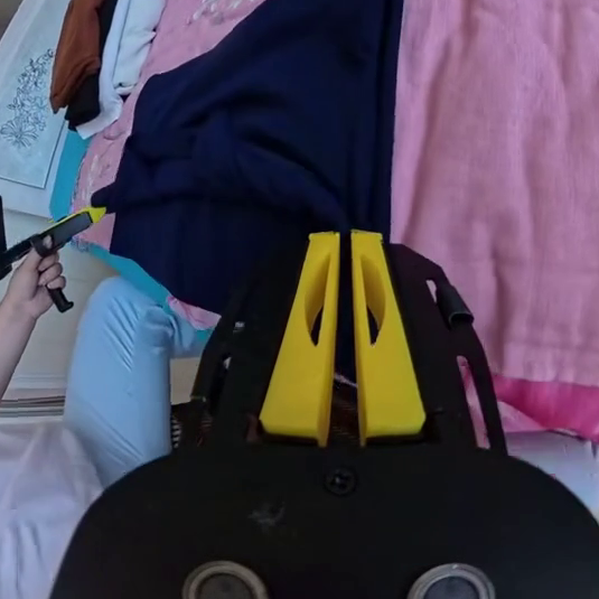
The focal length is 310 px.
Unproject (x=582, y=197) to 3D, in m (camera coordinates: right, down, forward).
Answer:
(0.129, -0.040, 0.099)

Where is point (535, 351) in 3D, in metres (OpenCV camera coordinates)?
(0.115, 0.031, 0.127)

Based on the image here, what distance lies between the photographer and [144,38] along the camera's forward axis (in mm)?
478

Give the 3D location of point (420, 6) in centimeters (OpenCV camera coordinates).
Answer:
(8.0, -20.2, 14.2)

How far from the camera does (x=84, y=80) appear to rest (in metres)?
0.474

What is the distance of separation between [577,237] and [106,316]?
57.9 cm

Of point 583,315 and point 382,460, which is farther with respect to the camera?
point 583,315

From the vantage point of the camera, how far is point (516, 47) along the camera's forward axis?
10.6 centimetres

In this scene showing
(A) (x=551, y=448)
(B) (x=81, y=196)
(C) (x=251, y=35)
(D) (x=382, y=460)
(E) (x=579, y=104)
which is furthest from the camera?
(B) (x=81, y=196)

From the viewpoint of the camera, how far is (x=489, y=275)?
0.447 ft

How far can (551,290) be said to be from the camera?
11.6 centimetres

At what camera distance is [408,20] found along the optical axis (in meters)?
0.149

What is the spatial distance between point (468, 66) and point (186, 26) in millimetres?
538

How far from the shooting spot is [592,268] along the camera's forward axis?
102 mm

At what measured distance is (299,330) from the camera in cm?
8.2

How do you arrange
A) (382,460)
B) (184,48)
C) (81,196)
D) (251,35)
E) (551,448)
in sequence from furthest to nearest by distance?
(81,196)
(184,48)
(251,35)
(551,448)
(382,460)

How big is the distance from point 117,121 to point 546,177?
28.53 inches

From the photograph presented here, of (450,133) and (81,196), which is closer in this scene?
(450,133)

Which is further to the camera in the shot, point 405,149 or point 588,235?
point 405,149

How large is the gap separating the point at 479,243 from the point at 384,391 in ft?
0.355

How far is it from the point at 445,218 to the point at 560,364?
9.9 centimetres

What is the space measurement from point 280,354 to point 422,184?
5.20 inches

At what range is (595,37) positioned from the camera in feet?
0.250
